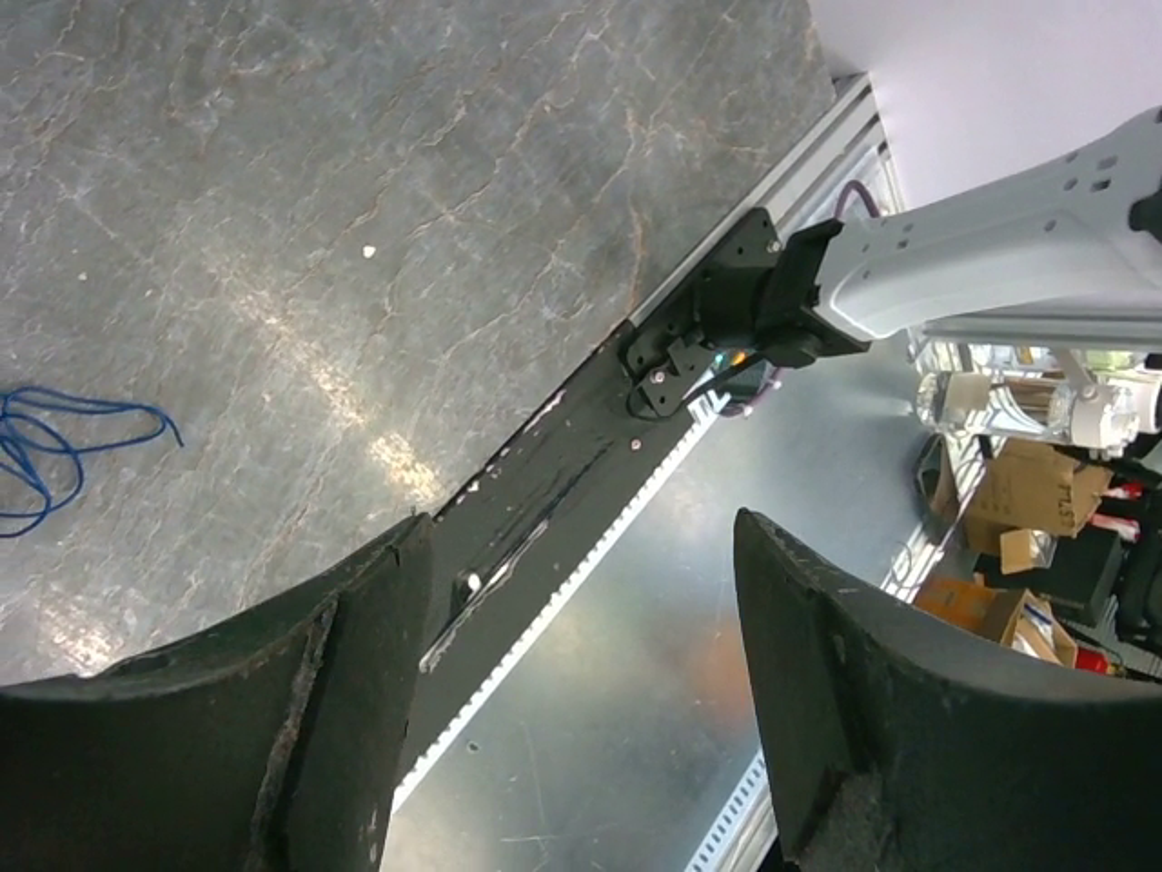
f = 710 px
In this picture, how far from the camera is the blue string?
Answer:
Depth: 31.3 cm.
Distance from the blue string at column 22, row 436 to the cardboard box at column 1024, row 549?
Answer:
About 311.5 cm, straight-line.
